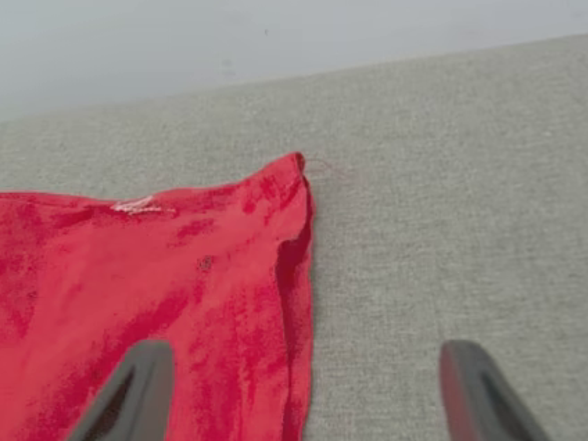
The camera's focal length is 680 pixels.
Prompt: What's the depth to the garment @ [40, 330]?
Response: roughly 25.3 cm

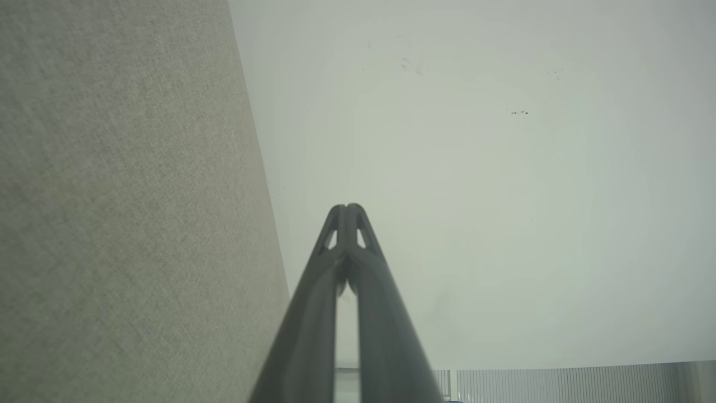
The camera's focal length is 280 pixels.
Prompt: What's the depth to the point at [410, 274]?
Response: roughly 81.2 cm

